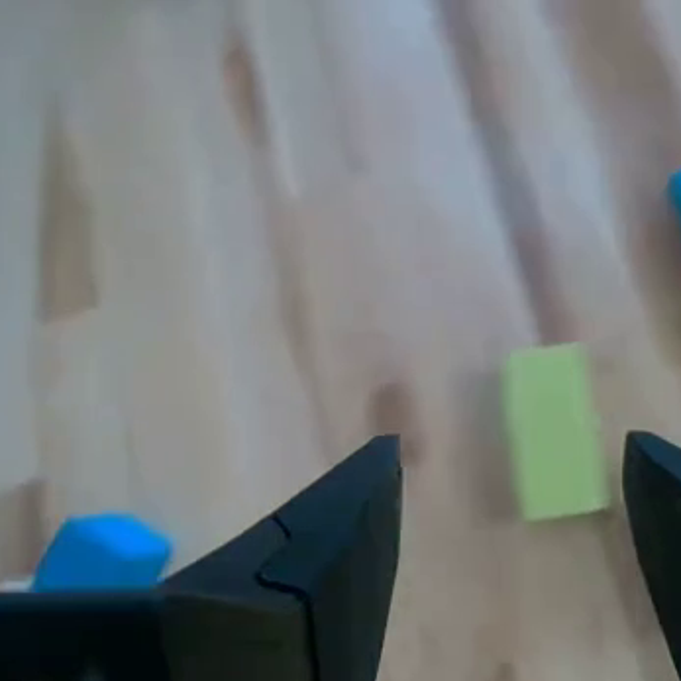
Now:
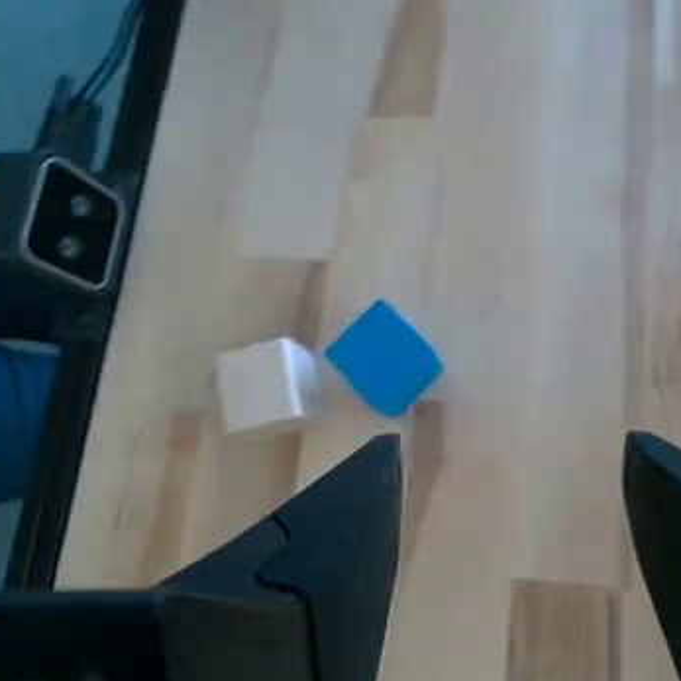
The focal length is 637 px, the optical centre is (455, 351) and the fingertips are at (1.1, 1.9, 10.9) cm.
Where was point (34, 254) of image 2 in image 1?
out of view
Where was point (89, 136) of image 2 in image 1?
out of view
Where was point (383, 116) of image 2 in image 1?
[53, 319]
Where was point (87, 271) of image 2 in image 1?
out of view
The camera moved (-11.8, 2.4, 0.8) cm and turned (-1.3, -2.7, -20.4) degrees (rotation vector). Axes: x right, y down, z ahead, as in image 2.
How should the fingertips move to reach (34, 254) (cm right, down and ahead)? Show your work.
Same point in image 1: out of view, so can't triangulate
Depth ≈ 23.6 cm
Right of the camera ≈ -15.8 cm
Down from the camera ≈ -3.7 cm
Offset = (right, down, depth) - fingertips = (-15.8, -3.7, 23.6) - (1.1, 1.9, 10.9) = (-16.9, -5.6, 12.7) cm
If I closed now, would that point be between the fingertips? no
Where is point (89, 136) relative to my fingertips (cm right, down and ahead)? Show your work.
Same point in image 1: out of view, so can't triangulate
Depth ≈ 27.1 cm
Right of the camera ≈ -15.8 cm
Down from the camera ≈ -9.3 cm
Offset = (right, down, depth) - fingertips = (-15.8, -9.3, 27.1) - (1.1, 1.9, 10.9) = (-16.9, -11.2, 16.2) cm
If I closed now, would that point be between the fingertips? no
